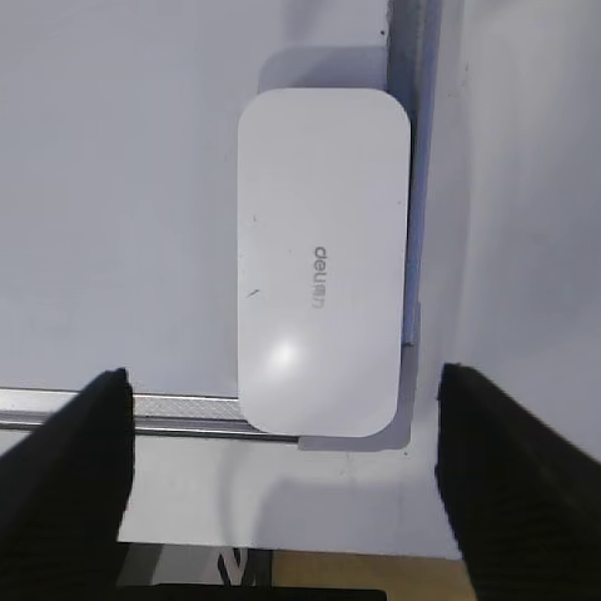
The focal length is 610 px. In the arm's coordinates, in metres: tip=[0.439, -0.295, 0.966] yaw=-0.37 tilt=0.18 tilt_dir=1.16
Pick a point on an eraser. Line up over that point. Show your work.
Eraser: at (321, 263)
Going straight down, the gripper lands at: (274, 277)
Offset right in the image ≈ 0.017 m
Offset up in the image ≈ 0.006 m
Image right, in the arm's axes = (cos(yaw), sin(yaw)) = (cos(-0.37), sin(-0.37)) = (0.932, -0.362)
Image up, in the arm's axes = (-sin(yaw), cos(yaw)) = (0.362, 0.932)
Move = offset right · image right + offset up · image up = 0.017 · (0.932, -0.362) + 0.006 · (0.362, 0.932) = (0.018, -0.001) m
Target = tip + move = (0.439, -0.295) + (0.018, -0.001) = (0.457, -0.296) m
Distance to move = √(0.018² + (-0.001)²) = 0.018 m
Lined up already (within 0.02 m)? 0.018 < 0.02, so yes
